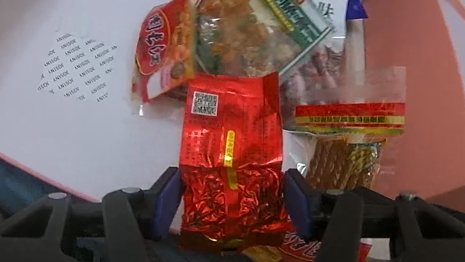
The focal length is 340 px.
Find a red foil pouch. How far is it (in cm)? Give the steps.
Position in the image: (230, 153)
Opposite edges: (179, 162), (282, 161)
Apparent size = sqrt((282 - 179)^2 + (162 - 161)^2) = 103 px
Actual size ≈ 5.0 cm
Depth = focal length * actual size / apparent size = 340 * 5.0 / 103 = 16.5 cm
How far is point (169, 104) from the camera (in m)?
0.251
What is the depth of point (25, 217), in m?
0.078
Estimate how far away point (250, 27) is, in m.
0.268
